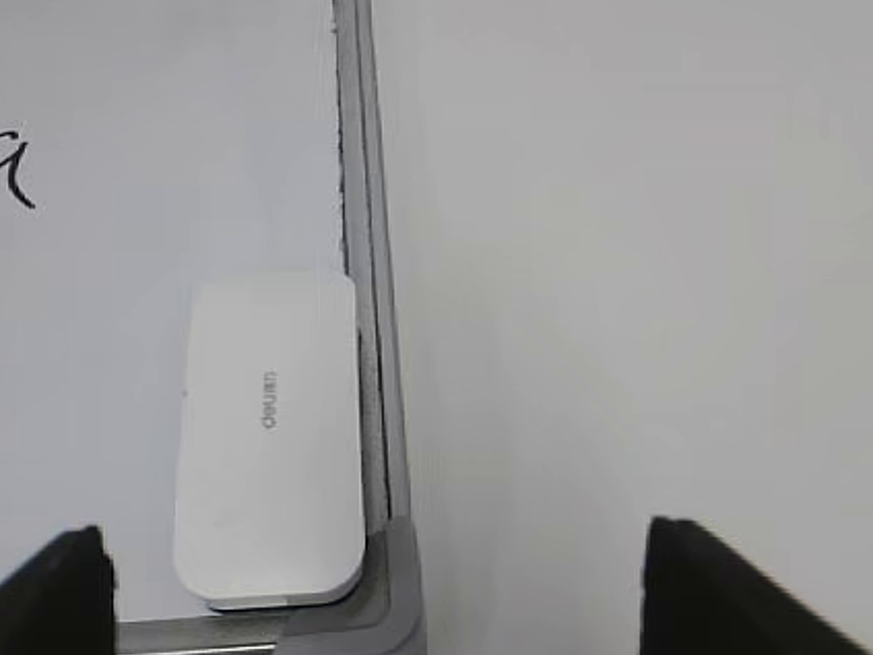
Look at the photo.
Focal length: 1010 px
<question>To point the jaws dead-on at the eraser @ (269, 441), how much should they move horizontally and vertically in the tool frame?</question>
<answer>3.1 centimetres to the left, 8.5 centimetres down</answer>
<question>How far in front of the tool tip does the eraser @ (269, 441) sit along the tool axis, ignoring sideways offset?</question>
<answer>20.0 centimetres</answer>
